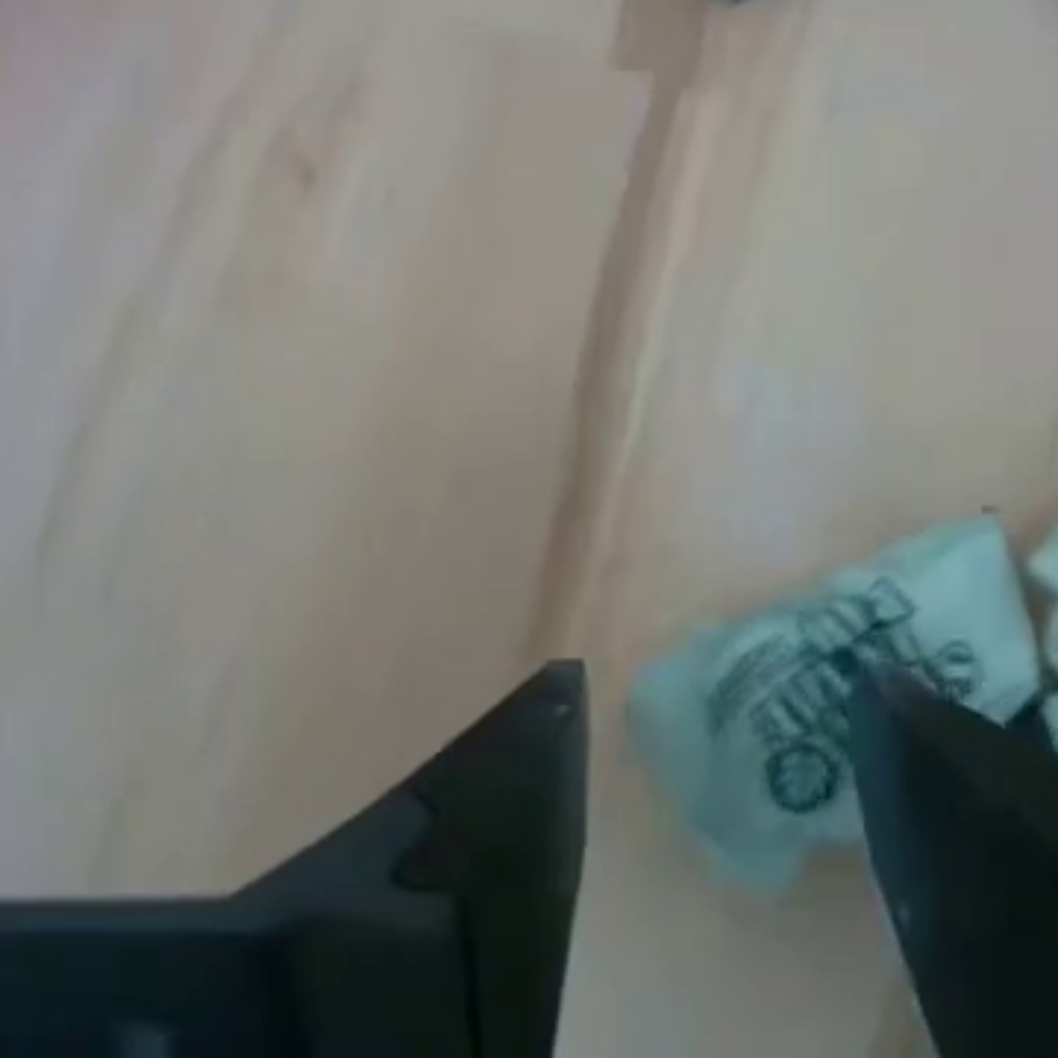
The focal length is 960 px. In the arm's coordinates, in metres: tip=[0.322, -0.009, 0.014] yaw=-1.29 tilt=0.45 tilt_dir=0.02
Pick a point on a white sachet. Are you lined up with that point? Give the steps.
White sachet: at (736, 703)
Going straight down, the gripper lands at: (718, 701)
Offset right in the picture ≈ 0.002 m
Offset up in the picture ≈ 0.000 m
Picture right, in the arm's axes = (cos(yaw), sin(yaw)) = (cos(-1.29), sin(-1.29)) = (0.277, -0.961)
Picture up, in the arm's axes = (-sin(yaw), cos(yaw)) = (0.961, 0.277)
Move = offset right × picture right + offset up × picture up = 0.002 × (0.277, -0.961) + 0.000 × (0.961, 0.277) = (0.001, -0.002) m
Goal = tip + move = (0.322, -0.009) + (0.001, -0.002) = (0.323, -0.011) m
Distance to move = √(0.001² + (-0.002)²) = 0.002 m
Lined up (within 0.02 m)? 0.002 < 0.02, so yes
